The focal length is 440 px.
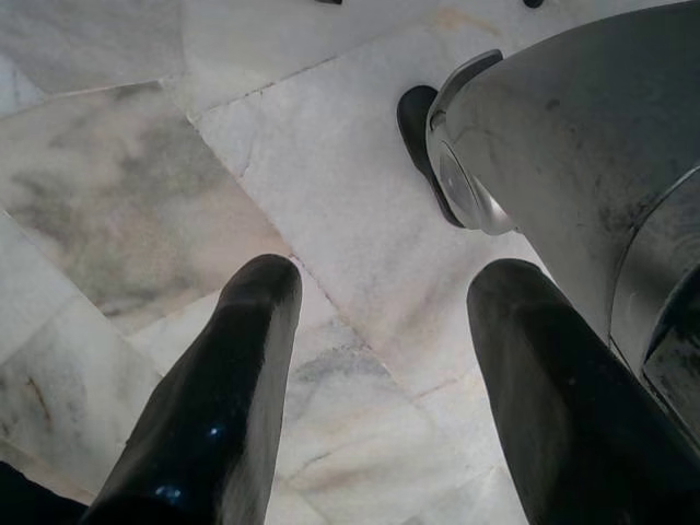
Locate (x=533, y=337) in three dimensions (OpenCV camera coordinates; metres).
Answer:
(0.030, 0.012, 0.072)

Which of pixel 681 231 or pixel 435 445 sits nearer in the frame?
pixel 681 231

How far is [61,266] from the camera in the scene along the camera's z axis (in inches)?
24.49

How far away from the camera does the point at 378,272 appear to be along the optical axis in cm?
61.1

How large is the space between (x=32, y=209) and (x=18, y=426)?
375 mm

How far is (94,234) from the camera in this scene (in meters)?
0.61

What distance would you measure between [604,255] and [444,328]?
0.53 m

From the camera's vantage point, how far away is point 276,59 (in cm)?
53.8

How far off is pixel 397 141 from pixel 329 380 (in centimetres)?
35.5

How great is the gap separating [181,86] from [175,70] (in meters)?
0.02

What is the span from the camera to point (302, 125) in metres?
0.56

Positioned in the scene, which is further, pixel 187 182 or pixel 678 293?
pixel 187 182

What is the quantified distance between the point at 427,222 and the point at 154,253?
1.240 feet

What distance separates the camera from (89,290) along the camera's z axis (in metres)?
0.63

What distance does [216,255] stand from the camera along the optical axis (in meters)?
0.61

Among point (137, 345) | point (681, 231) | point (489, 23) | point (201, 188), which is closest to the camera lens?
point (681, 231)

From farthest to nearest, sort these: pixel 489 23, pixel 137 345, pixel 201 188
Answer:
pixel 137 345, pixel 201 188, pixel 489 23

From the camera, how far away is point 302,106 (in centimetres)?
55.4

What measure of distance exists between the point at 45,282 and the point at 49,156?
0.601 ft

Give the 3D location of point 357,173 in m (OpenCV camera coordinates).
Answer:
(0.007, -0.117, 0.576)

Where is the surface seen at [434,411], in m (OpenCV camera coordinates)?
(0.126, 0.225, 0.667)

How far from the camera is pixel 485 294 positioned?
93 millimetres

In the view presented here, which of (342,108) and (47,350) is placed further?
(47,350)
